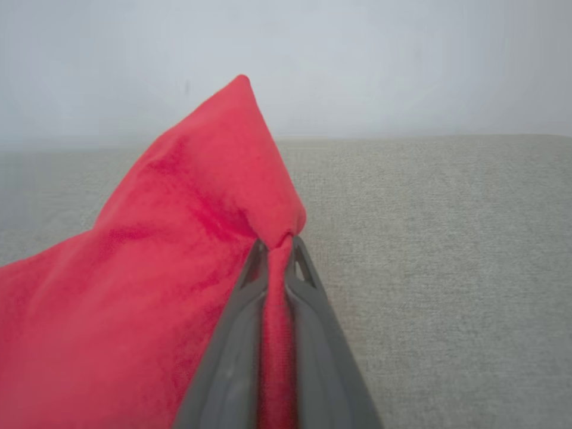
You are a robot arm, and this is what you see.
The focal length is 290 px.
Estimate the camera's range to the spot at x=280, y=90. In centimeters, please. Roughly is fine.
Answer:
40 centimeters
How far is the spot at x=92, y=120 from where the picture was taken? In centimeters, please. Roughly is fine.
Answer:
45 centimeters
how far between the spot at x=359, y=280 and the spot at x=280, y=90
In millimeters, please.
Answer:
309 millimeters
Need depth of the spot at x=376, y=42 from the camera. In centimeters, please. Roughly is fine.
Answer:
35 centimeters
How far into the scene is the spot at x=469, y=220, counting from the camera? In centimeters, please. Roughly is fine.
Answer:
20 centimeters
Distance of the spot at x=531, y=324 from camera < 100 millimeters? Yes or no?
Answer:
no
